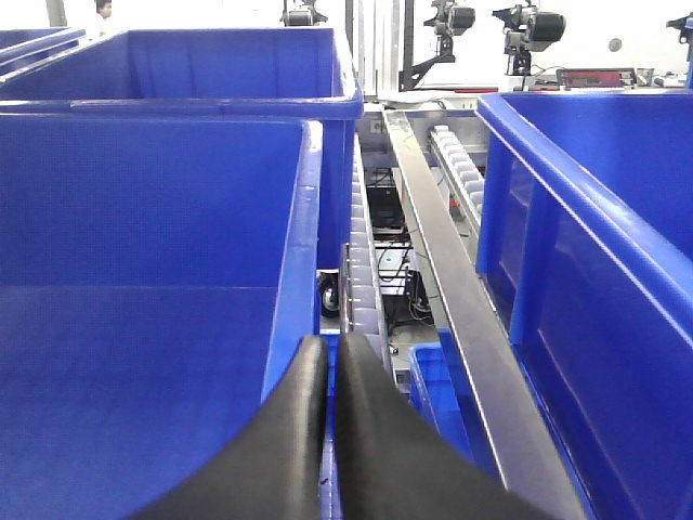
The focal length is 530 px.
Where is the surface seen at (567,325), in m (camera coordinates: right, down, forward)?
(0.150, 0.058, 0.345)

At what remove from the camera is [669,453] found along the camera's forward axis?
240mm

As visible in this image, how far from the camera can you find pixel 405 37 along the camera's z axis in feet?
7.235

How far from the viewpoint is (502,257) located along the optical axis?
466 millimetres

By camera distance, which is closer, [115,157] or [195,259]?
[115,157]

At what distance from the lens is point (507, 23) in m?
1.794

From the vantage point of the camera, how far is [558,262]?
35.2 cm

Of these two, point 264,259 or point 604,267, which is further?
point 264,259

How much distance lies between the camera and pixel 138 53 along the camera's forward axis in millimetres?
868

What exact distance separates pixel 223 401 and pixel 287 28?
66.9cm

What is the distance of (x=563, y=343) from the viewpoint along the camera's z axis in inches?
13.78

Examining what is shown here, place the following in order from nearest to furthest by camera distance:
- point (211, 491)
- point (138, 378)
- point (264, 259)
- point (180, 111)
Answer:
1. point (211, 491)
2. point (138, 378)
3. point (180, 111)
4. point (264, 259)

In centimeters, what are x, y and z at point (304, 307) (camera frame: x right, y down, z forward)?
(-1.2, 2.8, 21.2)

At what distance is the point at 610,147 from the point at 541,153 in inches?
7.22

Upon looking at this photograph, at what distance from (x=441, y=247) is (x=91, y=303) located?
33.0 centimetres

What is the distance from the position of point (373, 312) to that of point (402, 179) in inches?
11.26

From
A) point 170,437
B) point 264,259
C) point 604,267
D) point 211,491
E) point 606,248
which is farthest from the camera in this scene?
point 264,259

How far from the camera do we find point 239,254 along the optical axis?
472 mm

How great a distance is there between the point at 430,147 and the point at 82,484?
0.795 meters

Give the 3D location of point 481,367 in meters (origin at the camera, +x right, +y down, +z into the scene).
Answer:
(0.101, 0.090, 0.366)

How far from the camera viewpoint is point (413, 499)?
6.0cm

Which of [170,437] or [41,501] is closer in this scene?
[41,501]

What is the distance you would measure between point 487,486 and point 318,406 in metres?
0.032
